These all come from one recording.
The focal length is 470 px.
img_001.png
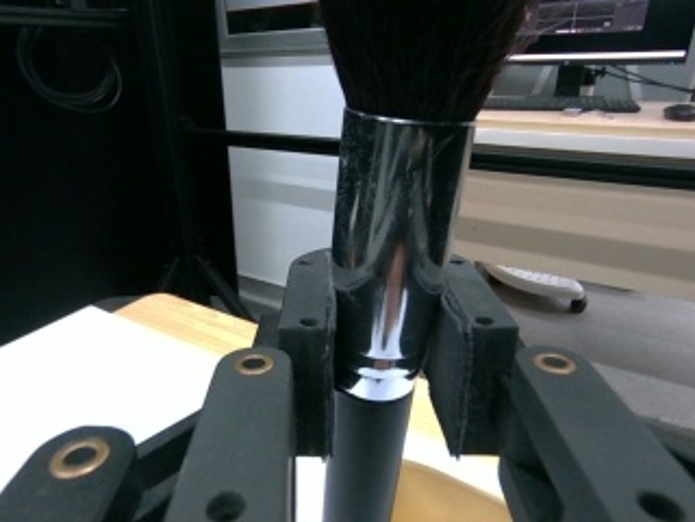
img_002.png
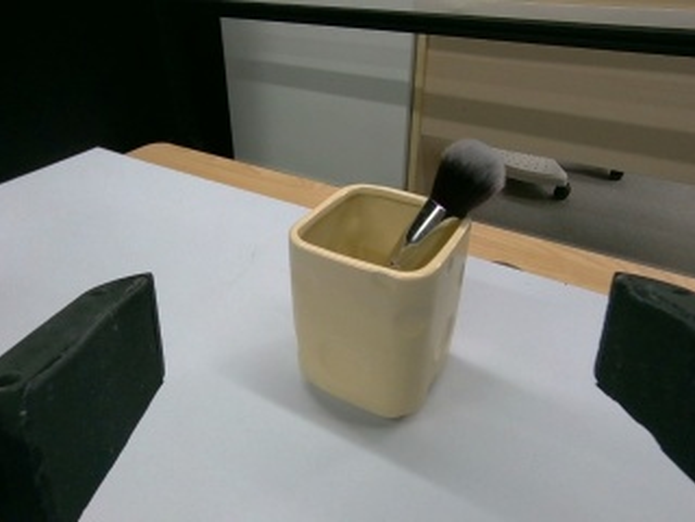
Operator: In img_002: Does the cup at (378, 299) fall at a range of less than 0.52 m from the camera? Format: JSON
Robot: {"estimate": true}
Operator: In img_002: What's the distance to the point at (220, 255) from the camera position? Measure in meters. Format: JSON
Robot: {"estimate_m": 0.42}
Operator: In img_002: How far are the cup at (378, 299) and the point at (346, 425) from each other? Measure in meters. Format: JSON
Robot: {"estimate_m": 0.10}
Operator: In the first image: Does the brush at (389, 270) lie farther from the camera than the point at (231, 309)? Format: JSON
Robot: {"estimate": false}
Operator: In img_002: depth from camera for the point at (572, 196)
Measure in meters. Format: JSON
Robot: {"estimate_m": 1.87}
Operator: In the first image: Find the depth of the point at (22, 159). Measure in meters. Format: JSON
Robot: {"estimate_m": 1.25}
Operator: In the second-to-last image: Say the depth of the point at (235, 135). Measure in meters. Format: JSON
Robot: {"estimate_m": 1.33}
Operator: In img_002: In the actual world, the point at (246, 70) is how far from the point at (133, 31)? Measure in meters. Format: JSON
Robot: {"estimate_m": 0.41}
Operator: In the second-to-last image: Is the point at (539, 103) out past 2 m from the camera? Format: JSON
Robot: {"estimate": false}
